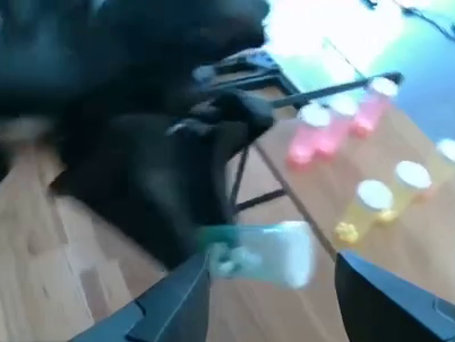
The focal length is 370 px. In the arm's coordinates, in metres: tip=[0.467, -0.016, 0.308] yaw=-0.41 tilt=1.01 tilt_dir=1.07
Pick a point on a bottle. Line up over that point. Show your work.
Bottle: pixel (259, 254)
Going straight down, the gripper lands: below the picture
Offset right in the picture: about -0.002 m
Offset up in the picture: about 0.017 m
Picture right, in the arm's axes = (cos(yaw), sin(yaw)) = (cos(-0.41), sin(-0.41)) = (0.917, -0.399)
Picture up, in the arm's axes = (-sin(yaw), cos(yaw)) = (0.399, 0.917)
Move = offset right * picture right + offset up * picture up = -0.002 * (0.917, -0.399) + 0.017 * (0.399, 0.917) = (0.005, 0.016) m
Target = tip + move = (0.467, -0.016) + (0.005, 0.016) = (0.472, 0.000) m
Distance to move = sqrt(0.005^2 + 0.016^2) = 0.017 m
Lined up to begin with (within 0.02 m)? 0.017 < 0.02, so yes
